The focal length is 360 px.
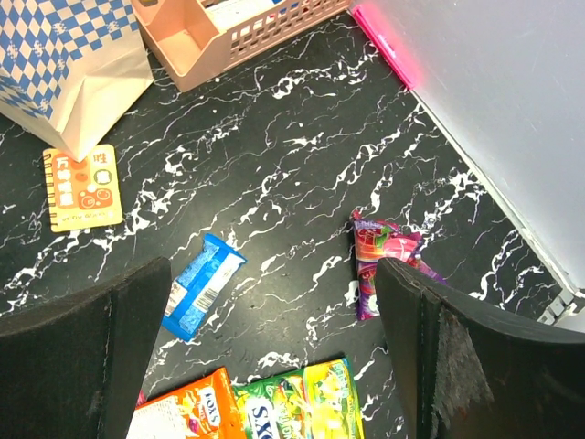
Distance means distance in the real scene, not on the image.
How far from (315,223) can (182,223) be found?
18.3 centimetres

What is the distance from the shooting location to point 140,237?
18.02 inches

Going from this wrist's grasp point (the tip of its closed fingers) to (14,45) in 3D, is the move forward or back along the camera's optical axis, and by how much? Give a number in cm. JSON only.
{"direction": "forward", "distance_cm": 13.2}

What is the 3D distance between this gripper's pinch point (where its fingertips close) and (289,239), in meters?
0.353

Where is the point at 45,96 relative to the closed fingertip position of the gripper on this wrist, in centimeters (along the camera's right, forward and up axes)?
(-22.2, 18.0, 13.4)

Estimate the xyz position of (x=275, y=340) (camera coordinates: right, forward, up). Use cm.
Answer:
(-2.3, 47.6, -15.6)

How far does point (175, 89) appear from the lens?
1.640 feet

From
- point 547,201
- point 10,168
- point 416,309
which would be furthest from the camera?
point 547,201

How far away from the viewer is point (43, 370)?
0.228 feet

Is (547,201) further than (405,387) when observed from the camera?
Yes

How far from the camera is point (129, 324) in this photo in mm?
108

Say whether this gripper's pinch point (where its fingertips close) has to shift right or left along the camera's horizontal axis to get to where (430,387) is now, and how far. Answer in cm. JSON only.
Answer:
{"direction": "right", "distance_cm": 4.5}

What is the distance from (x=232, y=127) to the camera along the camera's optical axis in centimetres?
51.0

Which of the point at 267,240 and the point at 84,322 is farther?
the point at 267,240

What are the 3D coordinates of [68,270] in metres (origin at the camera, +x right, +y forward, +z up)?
(-0.273, 0.433, -0.057)

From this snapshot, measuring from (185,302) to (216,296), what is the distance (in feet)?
0.127

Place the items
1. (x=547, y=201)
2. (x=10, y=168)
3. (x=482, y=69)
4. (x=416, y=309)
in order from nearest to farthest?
(x=416, y=309) → (x=10, y=168) → (x=482, y=69) → (x=547, y=201)

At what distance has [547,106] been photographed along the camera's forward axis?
1.526ft

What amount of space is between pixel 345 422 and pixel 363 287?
0.557ft

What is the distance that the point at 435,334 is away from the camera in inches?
3.66

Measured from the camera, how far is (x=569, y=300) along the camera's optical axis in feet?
1.975

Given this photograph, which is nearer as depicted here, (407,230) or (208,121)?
(208,121)

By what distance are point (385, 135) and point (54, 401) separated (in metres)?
0.557

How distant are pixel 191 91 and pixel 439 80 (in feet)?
1.245

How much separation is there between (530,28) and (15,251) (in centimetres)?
67.1

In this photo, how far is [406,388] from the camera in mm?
115

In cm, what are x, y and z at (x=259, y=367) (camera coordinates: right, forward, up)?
(-4.4, 46.5, -18.7)
